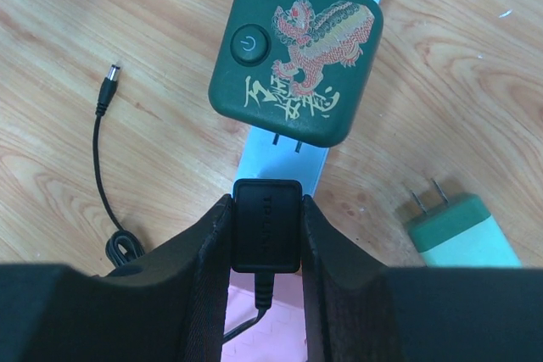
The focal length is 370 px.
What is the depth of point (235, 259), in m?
0.128
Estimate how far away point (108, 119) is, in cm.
24.2
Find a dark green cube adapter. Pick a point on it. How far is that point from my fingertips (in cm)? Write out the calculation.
Where the fingertips would meet: at (267, 204), depth ≈ 14.9 cm
Dark green cube adapter: at (305, 27), depth ≈ 13.1 cm
Ahead = object depth − fingertip depth = 13.1 − 14.9 = -1.8 cm
Right of the fingertips ≈ 1.4 cm
Down from the fingertips ≈ -6.6 cm
Straight-line distance = √(ahead² + right² + down²) = √((-1.8)² + 1.4² + (-6.6)²) = 7.0 cm
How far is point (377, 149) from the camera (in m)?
0.215
